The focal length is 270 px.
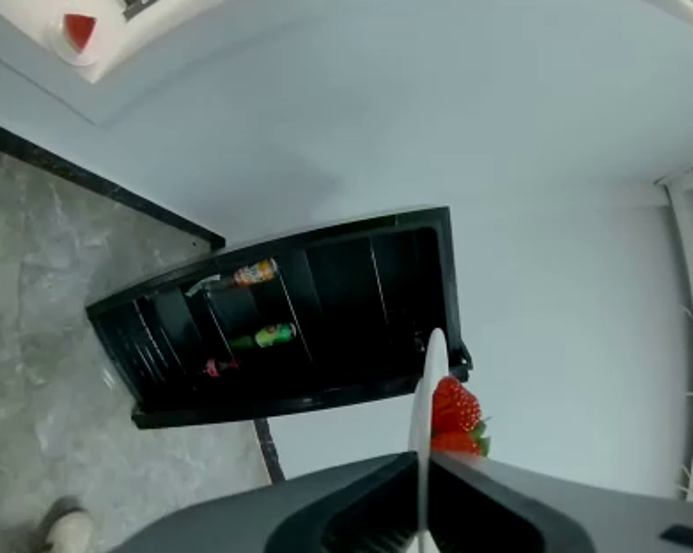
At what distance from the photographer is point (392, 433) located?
114.3cm

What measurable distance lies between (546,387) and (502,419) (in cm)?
28.6

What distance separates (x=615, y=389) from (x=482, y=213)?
4.038ft

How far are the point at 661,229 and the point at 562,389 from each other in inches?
48.60

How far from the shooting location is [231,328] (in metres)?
0.826

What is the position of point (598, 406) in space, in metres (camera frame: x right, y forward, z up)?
(1.294, 0.886, -0.660)

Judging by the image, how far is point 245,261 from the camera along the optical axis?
0.596 m

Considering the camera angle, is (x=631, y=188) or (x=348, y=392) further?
(x=631, y=188)

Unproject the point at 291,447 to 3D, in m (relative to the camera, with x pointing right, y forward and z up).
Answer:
(-0.337, 1.281, -0.888)

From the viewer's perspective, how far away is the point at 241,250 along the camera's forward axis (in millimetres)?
594

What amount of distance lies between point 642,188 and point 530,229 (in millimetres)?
912

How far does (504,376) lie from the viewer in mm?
1066

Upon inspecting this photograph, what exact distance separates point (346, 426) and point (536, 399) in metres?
0.977

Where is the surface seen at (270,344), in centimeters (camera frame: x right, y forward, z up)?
(-23.4, 80.5, -19.8)

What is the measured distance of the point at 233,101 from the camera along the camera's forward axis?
26.41 inches

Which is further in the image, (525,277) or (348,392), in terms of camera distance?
(525,277)

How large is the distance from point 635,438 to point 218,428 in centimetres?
229.4

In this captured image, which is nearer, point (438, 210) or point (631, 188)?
point (438, 210)

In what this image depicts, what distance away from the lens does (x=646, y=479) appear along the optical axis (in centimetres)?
65.9

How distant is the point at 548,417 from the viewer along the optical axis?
0.959m

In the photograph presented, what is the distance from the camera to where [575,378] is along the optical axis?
3.146 feet
